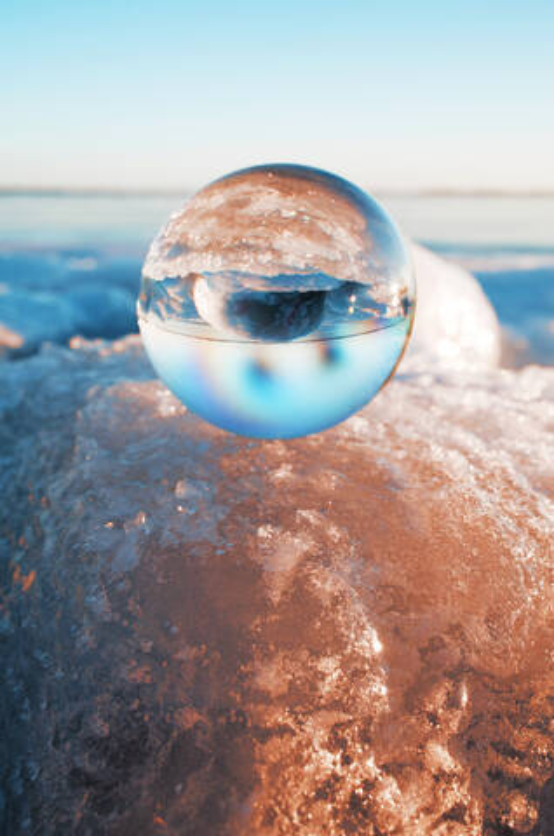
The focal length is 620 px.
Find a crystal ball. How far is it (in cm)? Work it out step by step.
Position in the image: (277, 300)
Edges: (162, 377), (392, 223)
Size in pixels = sqrt((392 - 162)^2 + (377 - 223)^2) = 277 px
Actual size ≈ 8.0 cm
Depth = focal length * actual size / size in pixels = 620 * 8.0 / 277 = 17.9 cm
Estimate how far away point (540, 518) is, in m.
0.19
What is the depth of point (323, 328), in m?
0.18
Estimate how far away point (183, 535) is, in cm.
18.1
